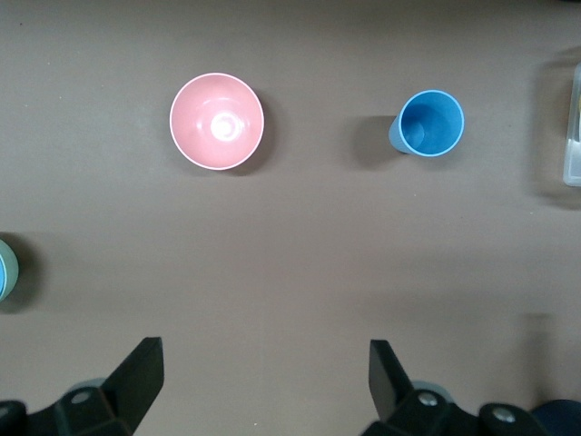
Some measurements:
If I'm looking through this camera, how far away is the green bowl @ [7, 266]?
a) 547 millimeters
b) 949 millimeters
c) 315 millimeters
a) 547 millimeters
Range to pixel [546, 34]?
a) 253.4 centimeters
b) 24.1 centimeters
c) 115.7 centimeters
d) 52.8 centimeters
d) 52.8 centimeters
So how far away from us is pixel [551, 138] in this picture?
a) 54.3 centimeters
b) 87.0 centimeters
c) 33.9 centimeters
a) 54.3 centimeters
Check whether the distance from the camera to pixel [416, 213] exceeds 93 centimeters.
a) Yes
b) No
b) No
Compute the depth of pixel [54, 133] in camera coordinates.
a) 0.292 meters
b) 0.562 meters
b) 0.562 meters
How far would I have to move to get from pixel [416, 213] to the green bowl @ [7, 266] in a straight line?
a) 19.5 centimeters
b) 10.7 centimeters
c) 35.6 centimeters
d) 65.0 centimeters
d) 65.0 centimeters
